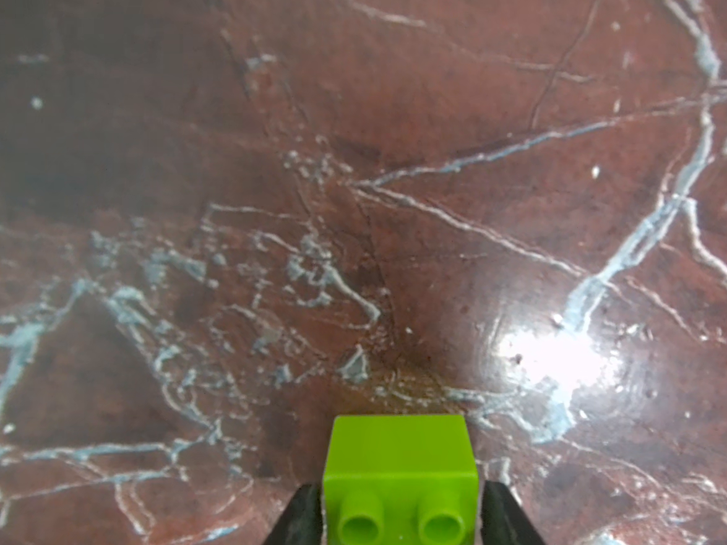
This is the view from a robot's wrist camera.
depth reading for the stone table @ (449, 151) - 83 millimetres.
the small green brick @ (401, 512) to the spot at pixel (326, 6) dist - 93 millimetres.
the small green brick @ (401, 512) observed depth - 85 millimetres.
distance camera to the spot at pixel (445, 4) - 75 millimetres.
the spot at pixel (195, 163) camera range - 87 millimetres.
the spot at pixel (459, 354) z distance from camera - 96 millimetres.
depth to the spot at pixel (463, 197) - 86 millimetres.
